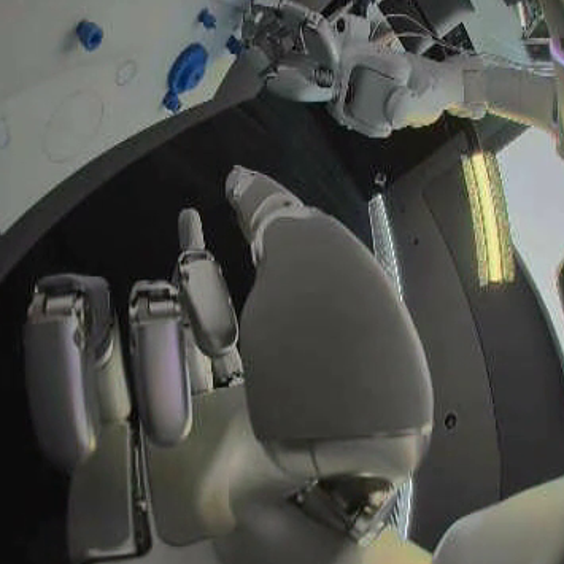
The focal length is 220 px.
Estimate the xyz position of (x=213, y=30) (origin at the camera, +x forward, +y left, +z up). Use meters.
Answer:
(0.183, 0.075, 0.250)

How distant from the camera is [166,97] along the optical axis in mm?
207

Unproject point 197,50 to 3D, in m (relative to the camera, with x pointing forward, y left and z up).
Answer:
(0.178, 0.091, 0.218)

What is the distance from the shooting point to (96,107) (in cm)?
11.5

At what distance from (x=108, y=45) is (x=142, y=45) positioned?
0.134 feet

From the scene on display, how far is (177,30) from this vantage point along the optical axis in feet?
0.442

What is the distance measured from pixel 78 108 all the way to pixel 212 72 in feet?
0.799

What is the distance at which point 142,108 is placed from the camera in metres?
0.183

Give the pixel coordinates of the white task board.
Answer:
[50,23]

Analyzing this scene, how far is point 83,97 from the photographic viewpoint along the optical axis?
94 mm

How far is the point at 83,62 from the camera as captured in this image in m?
0.073

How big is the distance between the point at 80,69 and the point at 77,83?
0.011m

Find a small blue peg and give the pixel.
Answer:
[88,35]

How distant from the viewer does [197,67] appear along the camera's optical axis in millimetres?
195

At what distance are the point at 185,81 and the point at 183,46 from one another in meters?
0.039

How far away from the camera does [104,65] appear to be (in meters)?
0.092
